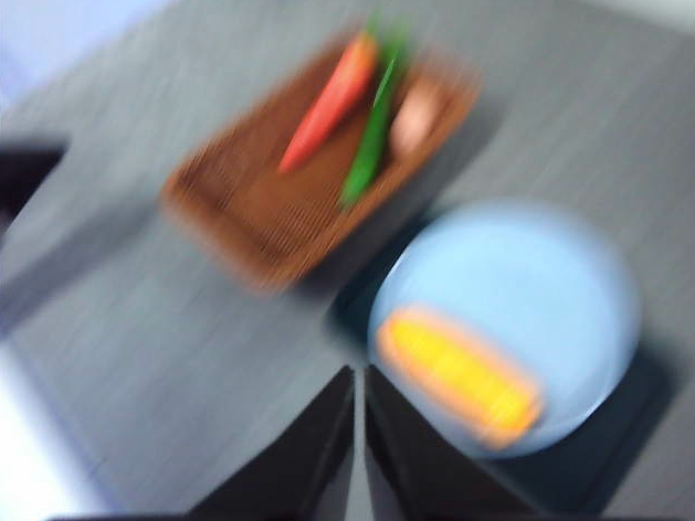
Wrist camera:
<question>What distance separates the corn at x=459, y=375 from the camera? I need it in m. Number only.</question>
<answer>0.376</answer>
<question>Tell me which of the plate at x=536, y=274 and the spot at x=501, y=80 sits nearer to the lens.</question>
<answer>plate at x=536, y=274</answer>
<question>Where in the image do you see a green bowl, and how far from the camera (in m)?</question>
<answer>not in view</answer>
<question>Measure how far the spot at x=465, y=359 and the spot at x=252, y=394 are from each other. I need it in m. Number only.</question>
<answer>0.187</answer>
